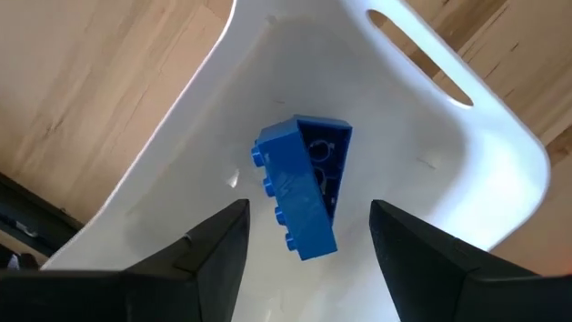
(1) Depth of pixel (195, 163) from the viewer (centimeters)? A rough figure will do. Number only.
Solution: 19
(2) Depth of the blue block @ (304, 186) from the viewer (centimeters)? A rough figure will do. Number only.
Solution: 14
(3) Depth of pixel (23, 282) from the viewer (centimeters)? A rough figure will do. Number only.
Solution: 4
